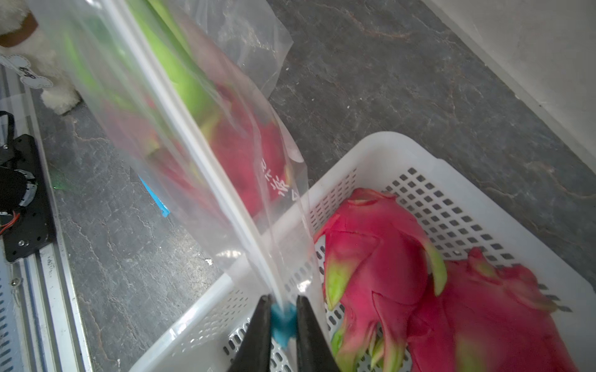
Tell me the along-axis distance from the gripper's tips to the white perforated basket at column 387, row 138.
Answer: 13.9 centimeters
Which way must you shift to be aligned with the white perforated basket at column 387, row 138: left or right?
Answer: Right
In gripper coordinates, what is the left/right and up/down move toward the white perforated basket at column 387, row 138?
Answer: Right by 9.6 centimeters / up by 3.6 centimeters
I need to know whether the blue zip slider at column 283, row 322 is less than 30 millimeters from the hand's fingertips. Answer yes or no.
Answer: Yes
